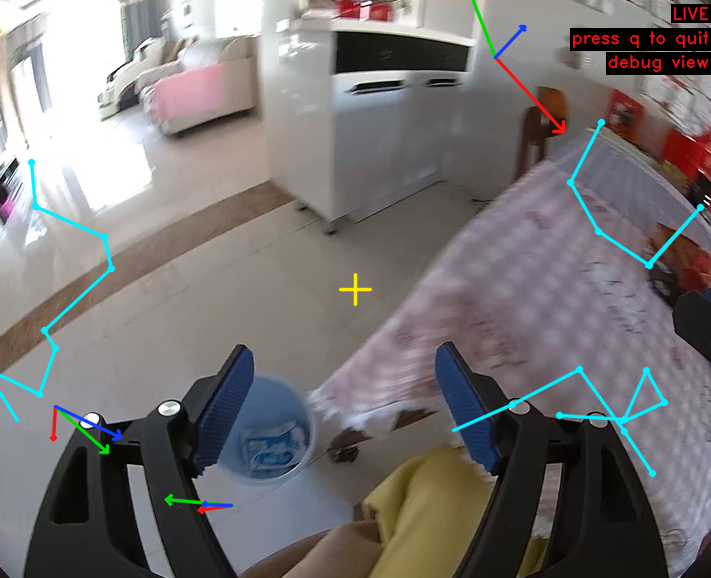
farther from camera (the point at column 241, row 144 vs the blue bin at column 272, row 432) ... the point at column 241, row 144
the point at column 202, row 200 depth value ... 1.427 m
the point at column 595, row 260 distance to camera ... 0.224 m
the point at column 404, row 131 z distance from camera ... 1.156 m
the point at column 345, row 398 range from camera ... 0.317 m
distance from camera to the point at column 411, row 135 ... 1.203 m
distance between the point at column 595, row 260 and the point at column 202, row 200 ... 1.664 m
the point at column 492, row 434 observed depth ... 0.067 m
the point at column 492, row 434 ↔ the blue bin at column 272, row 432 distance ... 0.760 m
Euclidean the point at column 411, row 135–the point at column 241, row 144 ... 1.320 m
